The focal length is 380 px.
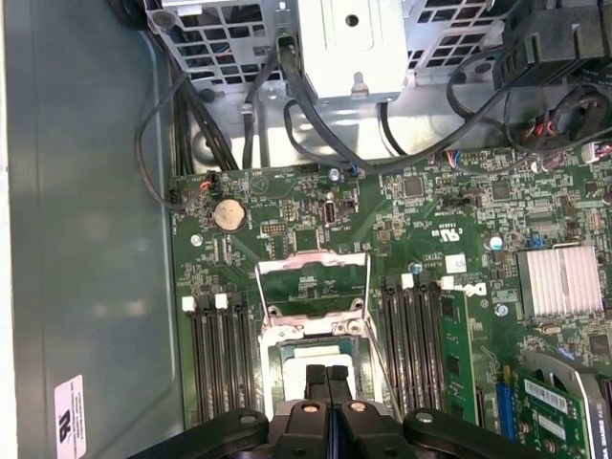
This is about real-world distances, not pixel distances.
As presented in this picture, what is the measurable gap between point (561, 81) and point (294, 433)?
225 mm

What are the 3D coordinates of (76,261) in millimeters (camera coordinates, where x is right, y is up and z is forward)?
(-90, -11, 149)

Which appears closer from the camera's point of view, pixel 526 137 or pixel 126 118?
pixel 126 118

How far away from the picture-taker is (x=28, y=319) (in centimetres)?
12.0

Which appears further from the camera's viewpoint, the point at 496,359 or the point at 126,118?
the point at 496,359

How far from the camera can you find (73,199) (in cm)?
15.0

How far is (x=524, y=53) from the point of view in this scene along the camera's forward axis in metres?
0.18

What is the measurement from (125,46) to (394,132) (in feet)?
0.58

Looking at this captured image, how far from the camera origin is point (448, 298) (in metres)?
0.23

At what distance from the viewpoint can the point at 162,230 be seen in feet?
0.80

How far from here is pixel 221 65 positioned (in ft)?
0.78

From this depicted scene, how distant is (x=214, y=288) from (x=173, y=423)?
0.279ft

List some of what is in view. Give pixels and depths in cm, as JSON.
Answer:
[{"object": "cover", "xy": [314, 258], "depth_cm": 24.4}, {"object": "drive cage", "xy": [354, 38], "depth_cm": 17.5}, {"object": "motherboard", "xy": [431, 220], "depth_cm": 25.1}]

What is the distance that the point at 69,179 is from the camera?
0.15m

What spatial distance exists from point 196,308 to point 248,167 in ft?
0.33

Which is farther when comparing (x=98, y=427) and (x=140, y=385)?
(x=140, y=385)

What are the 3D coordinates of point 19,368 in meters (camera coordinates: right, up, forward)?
(-0.087, -0.041, 0.115)

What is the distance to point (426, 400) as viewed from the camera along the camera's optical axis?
24.0 cm
